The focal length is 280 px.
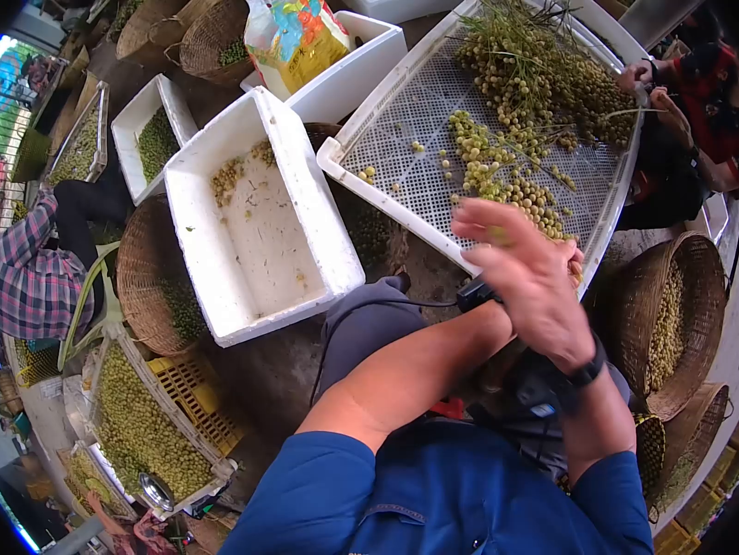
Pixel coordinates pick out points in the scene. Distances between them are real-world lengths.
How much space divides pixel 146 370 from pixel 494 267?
0.885 metres

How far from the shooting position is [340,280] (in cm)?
45.2

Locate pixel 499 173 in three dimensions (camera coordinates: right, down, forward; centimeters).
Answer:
(26.5, -21.0, 50.7)

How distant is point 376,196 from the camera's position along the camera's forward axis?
49.5cm

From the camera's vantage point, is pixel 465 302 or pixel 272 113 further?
pixel 272 113

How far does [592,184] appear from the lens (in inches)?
19.13

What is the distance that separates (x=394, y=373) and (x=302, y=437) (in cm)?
11.2

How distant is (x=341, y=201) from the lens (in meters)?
0.807

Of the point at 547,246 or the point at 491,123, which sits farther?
the point at 491,123

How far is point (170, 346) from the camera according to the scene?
747mm

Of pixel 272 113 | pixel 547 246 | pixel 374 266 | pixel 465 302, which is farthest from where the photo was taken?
pixel 374 266

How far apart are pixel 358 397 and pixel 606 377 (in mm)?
253

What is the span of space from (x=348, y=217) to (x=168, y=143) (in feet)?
2.589

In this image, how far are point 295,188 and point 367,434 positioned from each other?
368 millimetres

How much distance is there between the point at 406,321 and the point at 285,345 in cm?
66.0

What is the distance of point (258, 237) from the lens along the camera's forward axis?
63.0cm

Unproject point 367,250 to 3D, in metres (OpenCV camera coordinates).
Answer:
(-0.005, -0.076, 0.788)

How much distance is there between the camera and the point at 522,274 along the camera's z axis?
0.607 feet

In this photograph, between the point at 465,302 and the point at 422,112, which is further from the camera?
the point at 422,112

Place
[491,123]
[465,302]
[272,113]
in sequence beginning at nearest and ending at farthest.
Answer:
[465,302]
[272,113]
[491,123]

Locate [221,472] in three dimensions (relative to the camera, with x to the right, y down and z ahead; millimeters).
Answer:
(-395, 523, 549)

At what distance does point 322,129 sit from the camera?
66.8 cm

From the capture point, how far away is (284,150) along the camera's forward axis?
0.428m
